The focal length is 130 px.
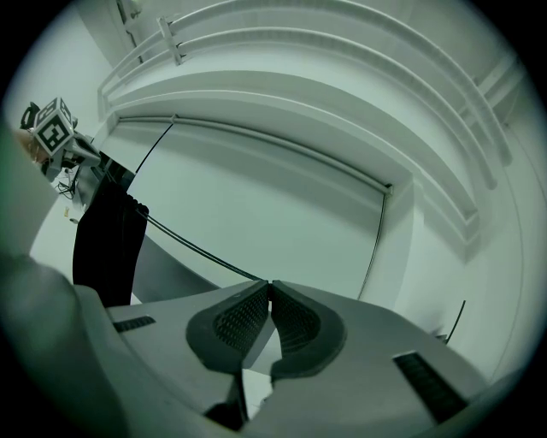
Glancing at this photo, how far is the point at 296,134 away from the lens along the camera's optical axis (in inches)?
26.15

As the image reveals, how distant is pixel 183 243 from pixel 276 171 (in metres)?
0.626

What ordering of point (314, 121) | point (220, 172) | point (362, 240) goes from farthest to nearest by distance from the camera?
point (220, 172)
point (362, 240)
point (314, 121)

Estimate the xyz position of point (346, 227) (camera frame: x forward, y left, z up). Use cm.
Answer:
(61.5, -37.8, -4.6)

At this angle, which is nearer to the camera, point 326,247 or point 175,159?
point 326,247

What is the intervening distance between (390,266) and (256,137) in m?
1.014

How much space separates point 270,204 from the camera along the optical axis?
63.8 centimetres

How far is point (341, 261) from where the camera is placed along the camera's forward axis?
1.889ft

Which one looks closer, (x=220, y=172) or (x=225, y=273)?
(x=225, y=273)

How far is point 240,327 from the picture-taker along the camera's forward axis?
0.069 metres

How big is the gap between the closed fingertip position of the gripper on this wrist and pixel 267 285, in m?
0.007

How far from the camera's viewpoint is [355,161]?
638 millimetres

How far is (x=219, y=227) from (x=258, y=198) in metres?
0.243

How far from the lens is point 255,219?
61.8 centimetres

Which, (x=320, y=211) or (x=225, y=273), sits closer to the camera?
(x=225, y=273)

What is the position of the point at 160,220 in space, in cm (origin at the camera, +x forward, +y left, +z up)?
(61.5, 66.0, -1.2)

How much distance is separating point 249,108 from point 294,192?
550 mm

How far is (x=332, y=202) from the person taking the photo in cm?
64.4

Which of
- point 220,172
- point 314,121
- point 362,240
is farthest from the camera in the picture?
point 220,172

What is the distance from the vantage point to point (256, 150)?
0.717 meters

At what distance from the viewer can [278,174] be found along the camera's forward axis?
0.677 meters

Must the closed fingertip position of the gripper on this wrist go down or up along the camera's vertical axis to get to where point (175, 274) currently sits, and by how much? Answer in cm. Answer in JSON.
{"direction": "down", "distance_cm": 11.4}

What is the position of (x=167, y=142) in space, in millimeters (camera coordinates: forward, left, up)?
(756, 831, 594)

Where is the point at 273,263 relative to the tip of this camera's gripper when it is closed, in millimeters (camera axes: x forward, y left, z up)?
(466, -10, -152)

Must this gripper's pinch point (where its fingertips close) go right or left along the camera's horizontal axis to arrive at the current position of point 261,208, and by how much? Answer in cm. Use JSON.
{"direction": "left", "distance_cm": 5.3}

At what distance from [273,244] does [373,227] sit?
0.567m

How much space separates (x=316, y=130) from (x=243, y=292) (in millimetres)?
756
